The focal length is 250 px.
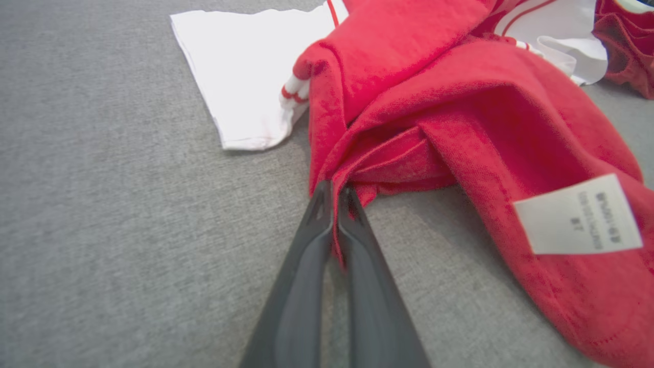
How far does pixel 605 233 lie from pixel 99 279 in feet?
0.536

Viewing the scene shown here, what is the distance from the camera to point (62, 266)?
0.078 meters

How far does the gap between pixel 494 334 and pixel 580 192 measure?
0.060 m

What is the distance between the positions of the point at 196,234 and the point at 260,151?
0.044m

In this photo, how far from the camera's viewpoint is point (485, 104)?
0.295ft

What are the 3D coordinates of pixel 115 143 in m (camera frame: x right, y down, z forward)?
(-0.091, -0.014, 0.105)

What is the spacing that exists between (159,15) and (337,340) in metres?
0.232

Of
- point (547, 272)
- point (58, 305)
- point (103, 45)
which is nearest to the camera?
point (58, 305)

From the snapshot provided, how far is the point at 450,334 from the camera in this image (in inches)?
3.54

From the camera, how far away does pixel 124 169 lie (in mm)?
99

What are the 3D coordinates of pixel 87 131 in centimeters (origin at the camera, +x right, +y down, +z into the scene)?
(-10.6, -2.0, 10.7)

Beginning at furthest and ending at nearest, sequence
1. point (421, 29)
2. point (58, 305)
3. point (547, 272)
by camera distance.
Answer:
point (421, 29) > point (547, 272) > point (58, 305)

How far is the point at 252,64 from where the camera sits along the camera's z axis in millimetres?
151

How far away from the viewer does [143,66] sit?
0.449 ft

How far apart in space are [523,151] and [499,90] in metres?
0.026

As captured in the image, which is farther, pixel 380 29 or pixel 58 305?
pixel 380 29

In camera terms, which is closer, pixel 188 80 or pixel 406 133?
pixel 406 133

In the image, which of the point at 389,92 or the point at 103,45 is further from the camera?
the point at 103,45

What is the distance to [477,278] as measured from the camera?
10.2 cm

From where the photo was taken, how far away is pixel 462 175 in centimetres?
9.3

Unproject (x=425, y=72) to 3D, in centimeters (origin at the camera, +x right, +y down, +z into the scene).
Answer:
(4.2, -4.4, 10.4)

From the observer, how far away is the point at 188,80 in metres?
0.135

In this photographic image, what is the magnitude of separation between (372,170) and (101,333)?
102mm
